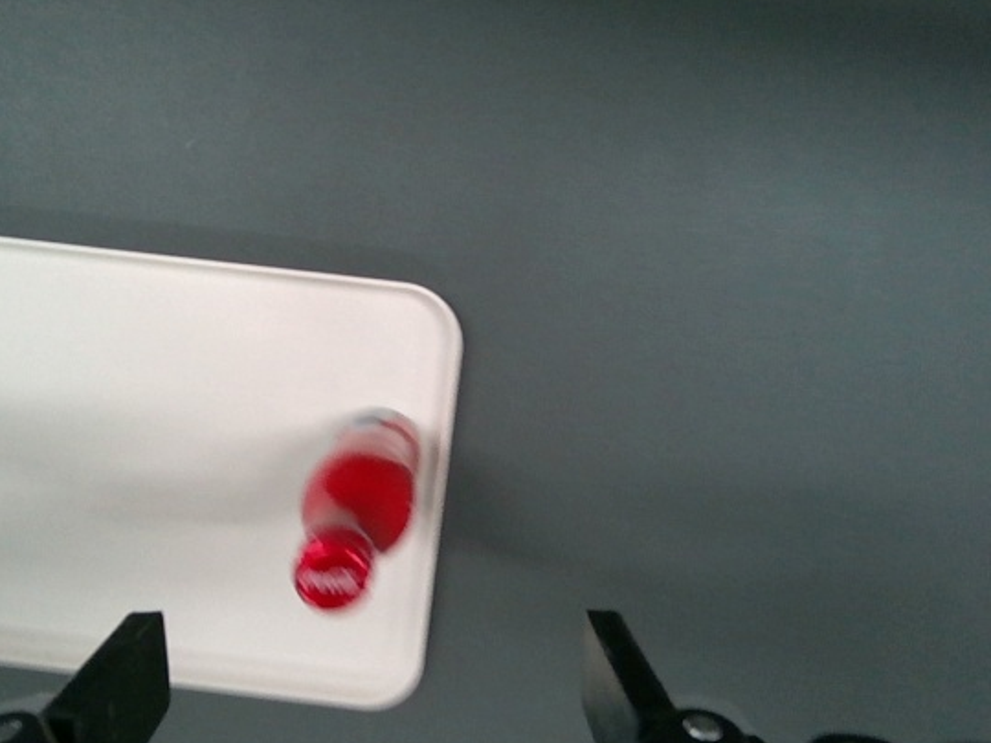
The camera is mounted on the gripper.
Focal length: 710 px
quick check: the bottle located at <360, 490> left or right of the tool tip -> left
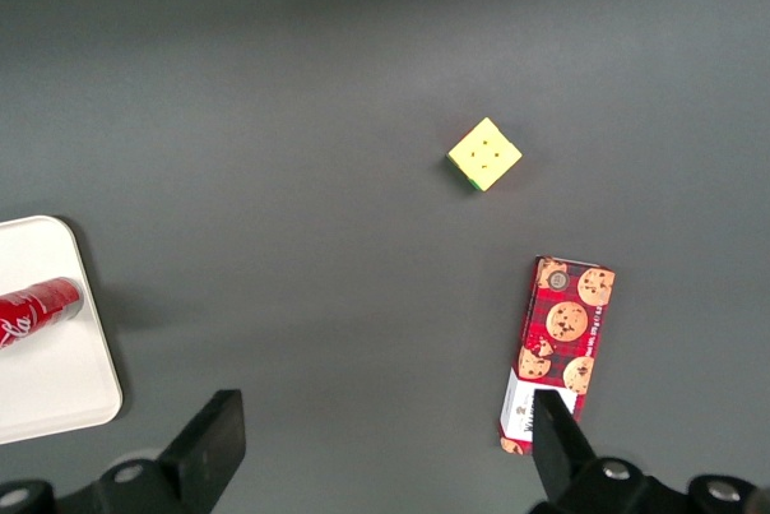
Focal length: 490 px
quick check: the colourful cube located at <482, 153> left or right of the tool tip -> right
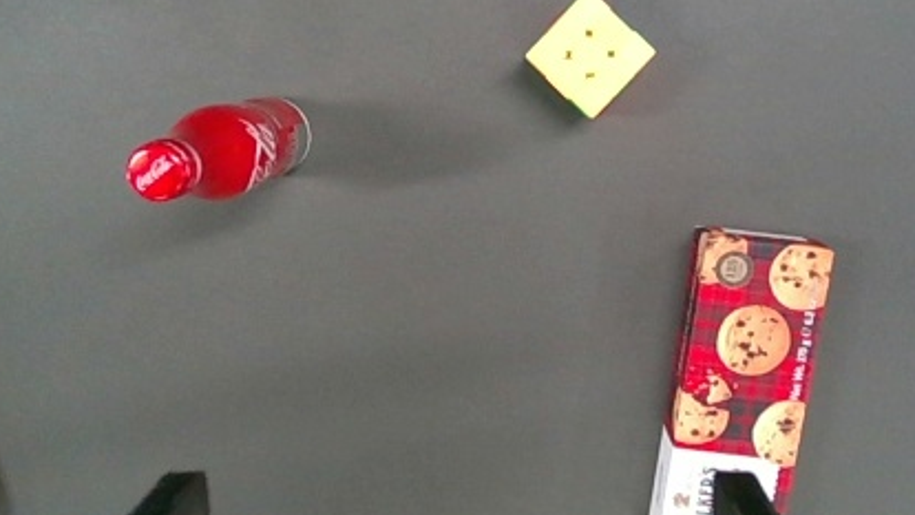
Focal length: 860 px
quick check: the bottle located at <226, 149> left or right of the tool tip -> left
